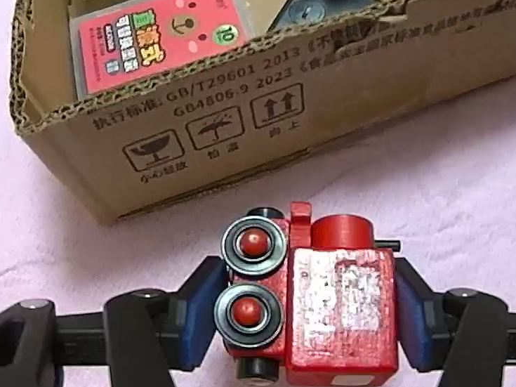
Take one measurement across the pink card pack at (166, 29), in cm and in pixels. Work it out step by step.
Actual size ≈ 7.9 cm
Endpoints: (79, 58), (237, 7)
Size in the image = √((237 − 79)² + (58 − 7)²) = 166 px
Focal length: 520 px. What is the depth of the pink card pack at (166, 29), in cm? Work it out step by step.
Depth = focal length × actual size ÷ size in the image = 520 × 7.9 ÷ 166 = 24.7 cm
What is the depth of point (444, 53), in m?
0.205
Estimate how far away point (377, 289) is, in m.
0.132
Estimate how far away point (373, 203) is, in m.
0.219
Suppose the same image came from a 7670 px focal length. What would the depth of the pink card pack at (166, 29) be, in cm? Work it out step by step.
Depth = focal length × actual size ÷ size in the image = 7670 × 7.9 ÷ 166 = 365.0 cm
